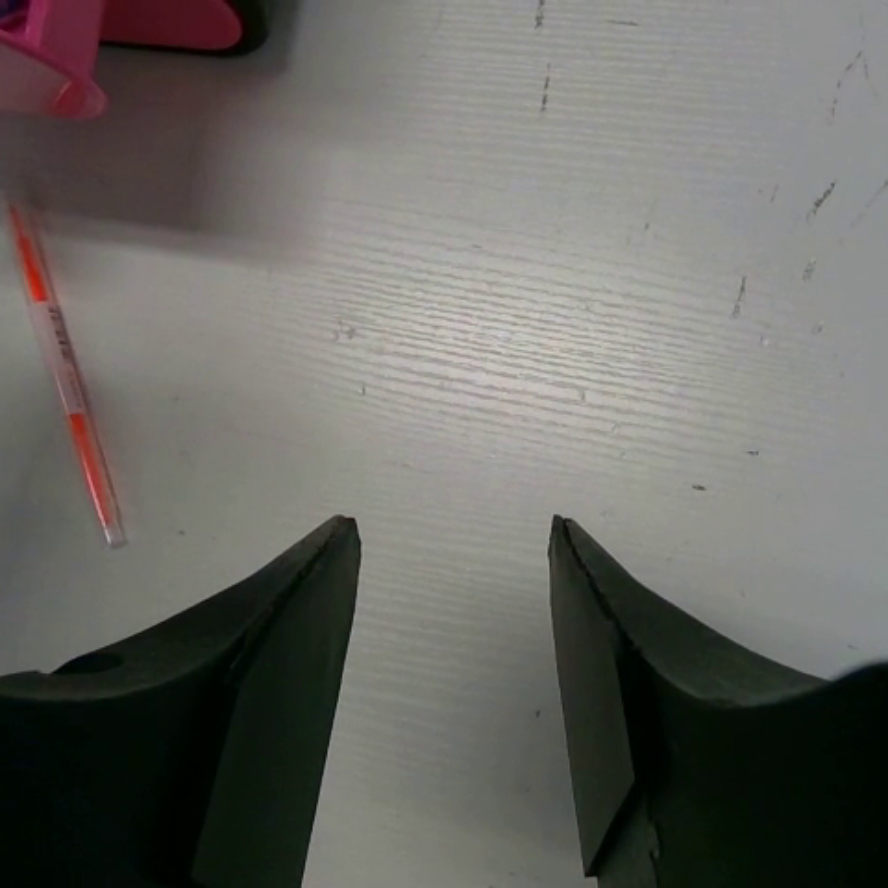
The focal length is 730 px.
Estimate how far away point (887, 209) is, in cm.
24.9
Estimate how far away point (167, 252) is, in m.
0.289
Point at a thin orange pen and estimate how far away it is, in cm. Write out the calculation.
Location: (49, 322)
Endpoints: (6, 197), (122, 544)
Size in pixels = sqrt((122 - 6)**2 + (544 - 197)**2) = 366 px
Real size ~ 15.4 cm
Distance = focal length * real size / size in pixels = 730 * 15.4 / 366 = 30.7 cm
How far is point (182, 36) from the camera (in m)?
0.275
